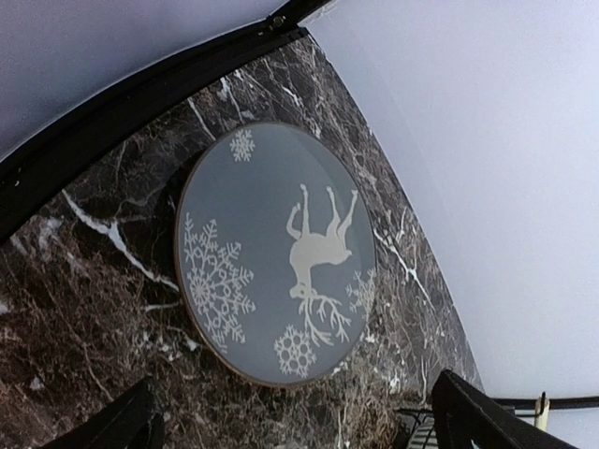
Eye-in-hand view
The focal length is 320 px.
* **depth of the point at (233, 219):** 9 inches
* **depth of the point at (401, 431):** 15 inches
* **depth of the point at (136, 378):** 7 inches
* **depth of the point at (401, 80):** 15 inches
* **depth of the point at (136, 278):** 7 inches
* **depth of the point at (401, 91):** 16 inches
